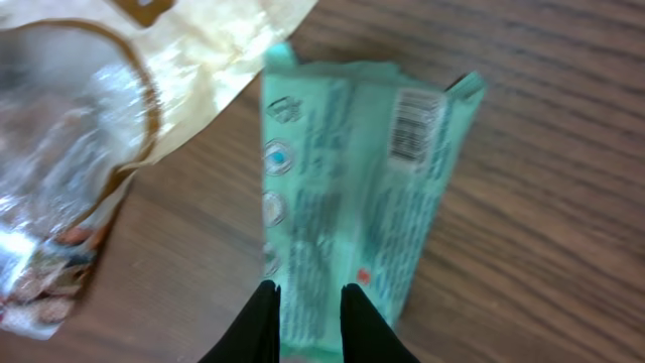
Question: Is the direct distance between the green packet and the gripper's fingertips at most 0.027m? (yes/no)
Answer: No.

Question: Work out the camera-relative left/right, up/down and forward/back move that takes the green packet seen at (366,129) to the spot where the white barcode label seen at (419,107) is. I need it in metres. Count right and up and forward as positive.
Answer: 0.017, 0.007, -0.006

